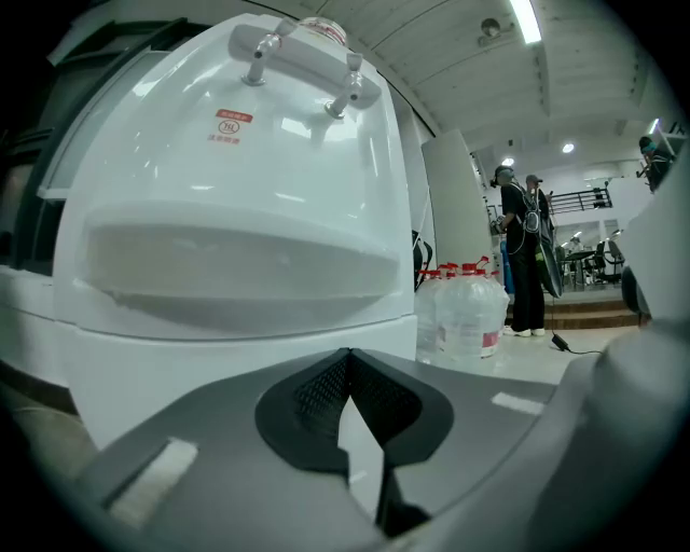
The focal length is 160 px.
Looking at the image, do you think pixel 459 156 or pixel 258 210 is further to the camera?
pixel 459 156

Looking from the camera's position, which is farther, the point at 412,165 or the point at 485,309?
the point at 412,165

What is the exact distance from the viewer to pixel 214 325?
0.078 m

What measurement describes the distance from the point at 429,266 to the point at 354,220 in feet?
3.673

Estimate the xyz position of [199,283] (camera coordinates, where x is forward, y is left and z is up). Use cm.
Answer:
(5.6, 6.2, -0.4)

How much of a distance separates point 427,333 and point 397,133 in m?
0.777

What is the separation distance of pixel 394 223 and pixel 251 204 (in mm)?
132

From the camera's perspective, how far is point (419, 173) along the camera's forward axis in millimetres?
1285

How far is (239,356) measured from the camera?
0.076 metres

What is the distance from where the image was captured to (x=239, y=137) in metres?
0.098

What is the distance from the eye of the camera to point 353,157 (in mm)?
165

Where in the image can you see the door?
(215, 377)

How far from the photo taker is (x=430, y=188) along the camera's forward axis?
122.0 cm

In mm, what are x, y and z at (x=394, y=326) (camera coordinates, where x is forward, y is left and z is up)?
(143, -44, -49)

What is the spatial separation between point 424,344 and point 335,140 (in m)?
0.856

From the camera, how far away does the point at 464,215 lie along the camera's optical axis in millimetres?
1014

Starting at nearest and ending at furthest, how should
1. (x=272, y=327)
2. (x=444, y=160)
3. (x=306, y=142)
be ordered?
1. (x=272, y=327)
2. (x=306, y=142)
3. (x=444, y=160)

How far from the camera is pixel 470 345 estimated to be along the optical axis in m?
0.498
